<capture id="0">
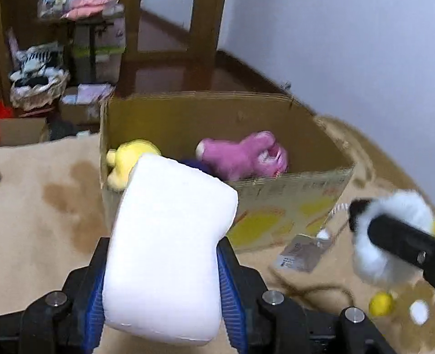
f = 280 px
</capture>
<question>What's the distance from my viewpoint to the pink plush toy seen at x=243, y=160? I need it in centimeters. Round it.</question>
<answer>33</answer>
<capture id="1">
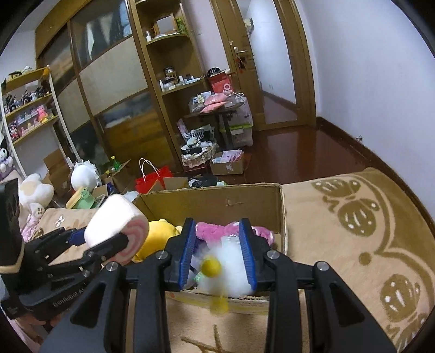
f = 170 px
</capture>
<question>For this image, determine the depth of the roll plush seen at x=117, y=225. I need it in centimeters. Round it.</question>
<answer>15</answer>
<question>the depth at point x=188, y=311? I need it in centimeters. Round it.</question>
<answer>19</answer>
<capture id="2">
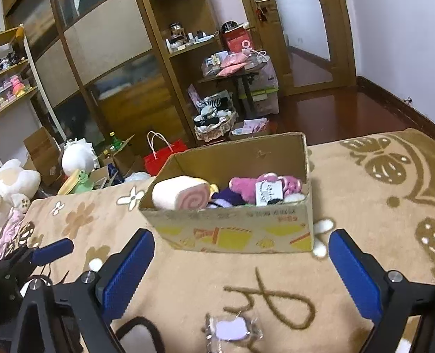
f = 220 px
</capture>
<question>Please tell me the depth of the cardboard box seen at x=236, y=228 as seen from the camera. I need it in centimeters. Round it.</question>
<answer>27</answer>
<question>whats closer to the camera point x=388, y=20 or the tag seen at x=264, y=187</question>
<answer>tag seen at x=264, y=187</answer>
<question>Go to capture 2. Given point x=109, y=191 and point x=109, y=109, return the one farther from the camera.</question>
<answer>point x=109, y=109</answer>
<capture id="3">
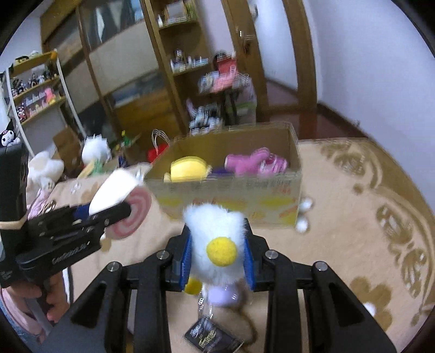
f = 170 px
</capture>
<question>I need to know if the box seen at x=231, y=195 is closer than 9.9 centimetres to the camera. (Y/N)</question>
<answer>N</answer>
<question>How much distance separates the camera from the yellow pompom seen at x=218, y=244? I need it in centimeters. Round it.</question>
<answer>9</answer>
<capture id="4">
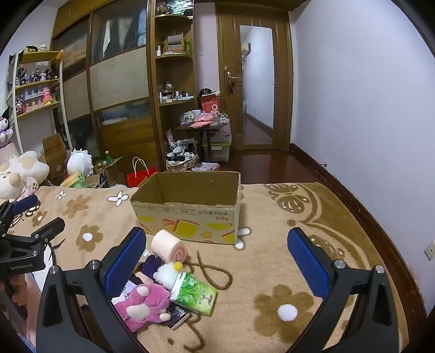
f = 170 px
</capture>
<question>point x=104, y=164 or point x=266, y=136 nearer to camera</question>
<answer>point x=104, y=164</answer>
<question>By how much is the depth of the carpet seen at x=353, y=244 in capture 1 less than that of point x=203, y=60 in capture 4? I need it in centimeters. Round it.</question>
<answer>136</answer>
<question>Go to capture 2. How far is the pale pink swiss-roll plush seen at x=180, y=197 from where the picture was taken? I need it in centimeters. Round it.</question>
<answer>29</answer>
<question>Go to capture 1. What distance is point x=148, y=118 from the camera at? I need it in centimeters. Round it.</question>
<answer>124</answer>
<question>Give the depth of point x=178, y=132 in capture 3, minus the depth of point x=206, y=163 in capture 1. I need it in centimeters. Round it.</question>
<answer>19</answer>
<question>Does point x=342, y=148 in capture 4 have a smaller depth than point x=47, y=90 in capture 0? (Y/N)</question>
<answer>N</answer>
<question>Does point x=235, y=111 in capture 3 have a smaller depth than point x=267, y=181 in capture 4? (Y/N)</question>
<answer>Y</answer>
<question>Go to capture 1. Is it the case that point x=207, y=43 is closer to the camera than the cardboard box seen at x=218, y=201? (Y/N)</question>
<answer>N</answer>
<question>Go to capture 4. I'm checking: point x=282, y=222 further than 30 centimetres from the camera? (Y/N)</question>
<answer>Y</answer>
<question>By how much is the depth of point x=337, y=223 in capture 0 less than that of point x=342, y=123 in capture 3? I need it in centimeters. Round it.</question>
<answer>94</answer>
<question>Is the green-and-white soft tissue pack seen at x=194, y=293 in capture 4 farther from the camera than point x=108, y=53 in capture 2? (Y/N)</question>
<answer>N</answer>
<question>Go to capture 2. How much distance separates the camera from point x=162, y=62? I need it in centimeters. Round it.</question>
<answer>119</answer>
